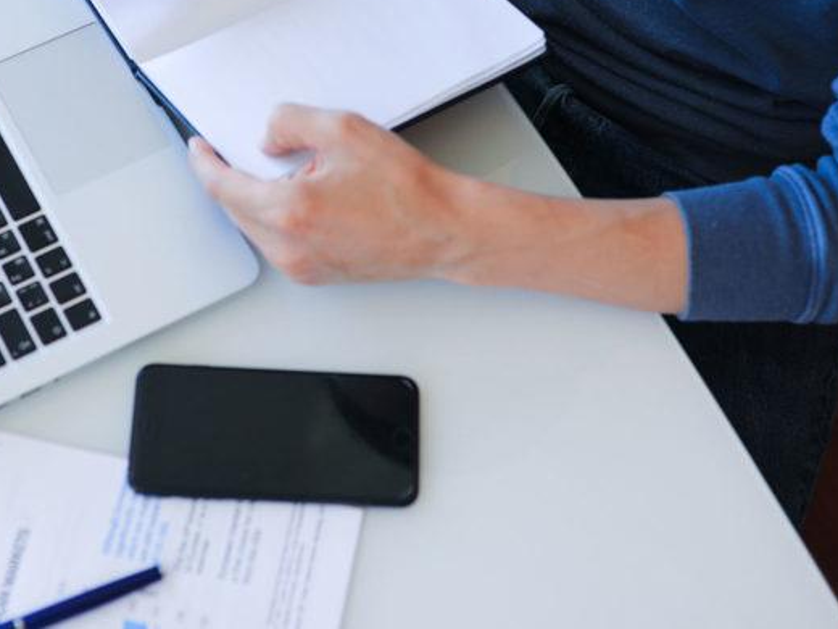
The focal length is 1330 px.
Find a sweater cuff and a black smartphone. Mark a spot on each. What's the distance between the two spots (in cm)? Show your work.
Sweater cuff: pixel (748, 252), depth ≈ 74.4 cm
Black smartphone: pixel (274, 434), depth ≈ 72.5 cm
Difference in the image plane ≈ 28.3 cm
Depth difference = 74.4 − 72.5 = 1.9 cm
Distance = √(difference in the image plane² + depth difference²) = √(28.3² + 1.9²) = 28.4 cm
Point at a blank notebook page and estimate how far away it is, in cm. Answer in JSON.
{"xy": [350, 50], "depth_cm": 78.8}
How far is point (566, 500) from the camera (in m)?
0.715
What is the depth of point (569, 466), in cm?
72.3
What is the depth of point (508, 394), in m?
0.742
